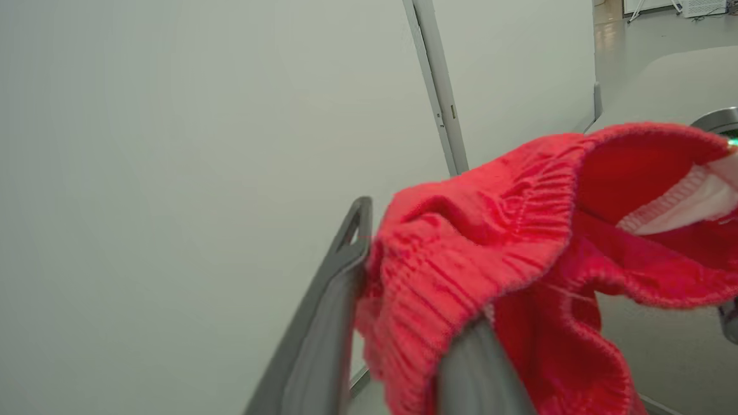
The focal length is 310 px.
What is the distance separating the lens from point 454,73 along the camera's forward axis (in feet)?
2.41

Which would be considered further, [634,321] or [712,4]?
[712,4]

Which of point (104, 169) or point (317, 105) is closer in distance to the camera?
point (104, 169)

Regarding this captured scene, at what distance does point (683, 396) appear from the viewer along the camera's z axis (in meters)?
0.39

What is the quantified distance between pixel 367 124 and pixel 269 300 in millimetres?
378

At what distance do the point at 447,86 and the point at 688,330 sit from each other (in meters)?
0.62

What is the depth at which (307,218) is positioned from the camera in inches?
22.61

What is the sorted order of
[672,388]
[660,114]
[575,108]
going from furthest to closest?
1. [575,108]
2. [660,114]
3. [672,388]

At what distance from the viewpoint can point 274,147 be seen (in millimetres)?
507

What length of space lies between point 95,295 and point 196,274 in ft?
0.39

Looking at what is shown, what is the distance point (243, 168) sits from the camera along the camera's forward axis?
484mm

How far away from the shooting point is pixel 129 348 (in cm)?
44.3

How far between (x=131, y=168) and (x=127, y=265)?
13.3 cm

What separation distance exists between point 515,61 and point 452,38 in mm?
298

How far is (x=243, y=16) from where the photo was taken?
16.86 inches

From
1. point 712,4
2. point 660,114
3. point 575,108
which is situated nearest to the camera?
point 660,114

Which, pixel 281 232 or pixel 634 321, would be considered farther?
pixel 281 232

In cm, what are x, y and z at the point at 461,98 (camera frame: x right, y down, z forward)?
(24.0, -28.2, 76.6)

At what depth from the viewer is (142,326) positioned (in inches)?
17.59

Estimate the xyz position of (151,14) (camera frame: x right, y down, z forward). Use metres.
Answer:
(-0.269, -0.238, 0.365)

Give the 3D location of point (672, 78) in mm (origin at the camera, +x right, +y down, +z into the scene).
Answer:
(884, -374, 805)

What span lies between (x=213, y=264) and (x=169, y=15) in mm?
350

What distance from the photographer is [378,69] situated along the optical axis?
0.60 m
